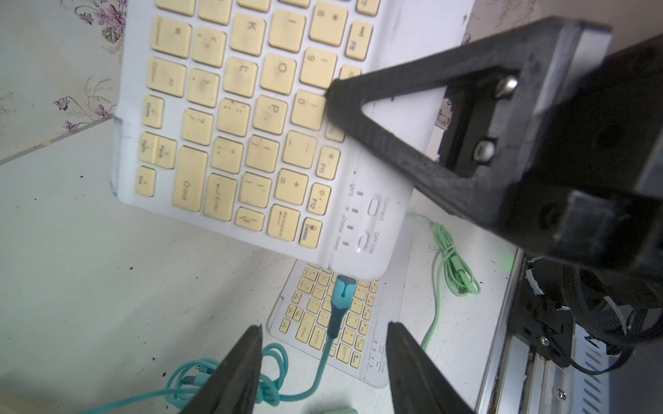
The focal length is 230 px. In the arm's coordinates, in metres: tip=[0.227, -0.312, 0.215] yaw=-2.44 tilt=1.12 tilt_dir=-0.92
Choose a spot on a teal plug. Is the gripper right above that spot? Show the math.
Teal plug: at (343, 292)
Where the gripper would land: (310, 371)
Error right in the image ≈ 0.009 m
Error up in the image ≈ 0.021 m
Image right, in the arm's axes = (cos(yaw), sin(yaw)) = (cos(-2.44), sin(-2.44)) = (-0.764, -0.645)
Image up, in the arm's axes = (-sin(yaw), cos(yaw)) = (0.645, -0.764)
Move = error right × image right + error up × image up = 0.009 × (-0.764, -0.645) + 0.021 × (0.645, -0.764) = (0.007, -0.022) m
Target = tip + move = (0.227, -0.312) + (0.007, -0.022) = (0.234, -0.334) m
Length of the move = √(0.007² + (-0.022)²) = 0.023 m
Lined up (within 0.02 m)? 0.023 ≥ 0.02, so no
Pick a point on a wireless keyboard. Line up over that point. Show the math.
Wireless keyboard: at (251, 118)
Where the gripper would land: (310, 371)
Error right in the image ≈ -0.039 m
Error up in the image ≈ 0.079 m
Image right, in the arm's axes = (cos(yaw), sin(yaw)) = (cos(-2.44), sin(-2.44)) = (-0.764, -0.645)
Image up, in the arm's axes = (-sin(yaw), cos(yaw)) = (0.645, -0.764)
Move = error right × image right + error up × image up = -0.039 × (-0.764, -0.645) + 0.079 × (0.645, -0.764) = (0.081, -0.035) m
Target = tip + move = (0.227, -0.312) + (0.081, -0.035) = (0.308, -0.347) m
Length of the move = √(0.081² + (-0.035)²) = 0.088 m
Lined up already (within 0.02 m)? 0.088 ≥ 0.02, so no
